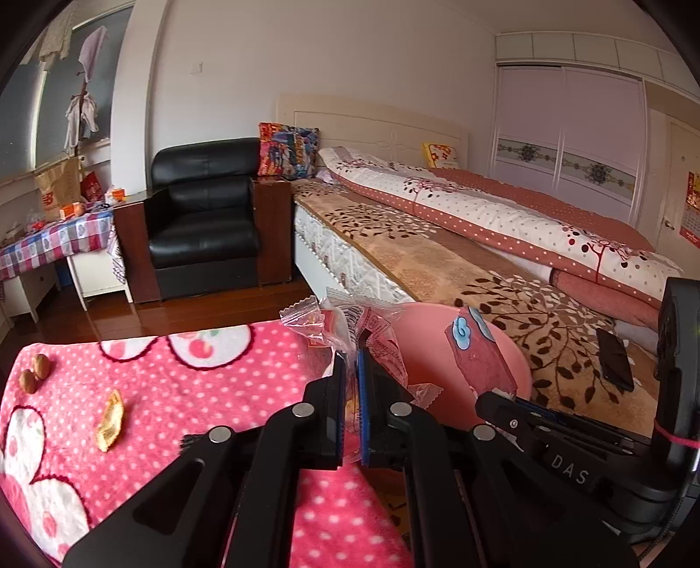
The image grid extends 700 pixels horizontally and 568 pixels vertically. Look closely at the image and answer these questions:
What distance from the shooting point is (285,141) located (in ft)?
4.768

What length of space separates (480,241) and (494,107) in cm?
273.7

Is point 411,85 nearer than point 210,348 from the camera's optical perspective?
No

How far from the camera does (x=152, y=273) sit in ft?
3.483

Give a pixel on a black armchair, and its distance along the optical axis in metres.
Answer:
(206, 219), 1.235 metres

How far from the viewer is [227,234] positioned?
116.4cm

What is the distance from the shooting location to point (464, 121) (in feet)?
6.984

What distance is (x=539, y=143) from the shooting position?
191.6cm

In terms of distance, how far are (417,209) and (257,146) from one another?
3.949 feet

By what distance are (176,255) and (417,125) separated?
2006 mm

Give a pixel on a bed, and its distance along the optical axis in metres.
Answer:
(438, 245), 0.649 metres

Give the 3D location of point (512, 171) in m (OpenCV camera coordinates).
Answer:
(1.733, -1.249, 2.325)

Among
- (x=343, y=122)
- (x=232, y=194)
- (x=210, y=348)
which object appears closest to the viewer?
(x=210, y=348)

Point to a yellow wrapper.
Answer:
(109, 421)

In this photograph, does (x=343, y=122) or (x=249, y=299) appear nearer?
(x=249, y=299)

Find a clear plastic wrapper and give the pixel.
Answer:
(346, 324)

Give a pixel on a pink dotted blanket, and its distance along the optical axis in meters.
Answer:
(175,393), 0.234 meters

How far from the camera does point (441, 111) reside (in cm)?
198.7

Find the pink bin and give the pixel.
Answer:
(438,337)

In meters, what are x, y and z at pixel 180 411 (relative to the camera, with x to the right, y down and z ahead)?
(-0.178, 0.128, 0.217)

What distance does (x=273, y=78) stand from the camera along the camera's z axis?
1.399 meters

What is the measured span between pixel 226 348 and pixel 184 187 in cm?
150.7

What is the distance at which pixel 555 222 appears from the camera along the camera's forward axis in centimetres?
46.4
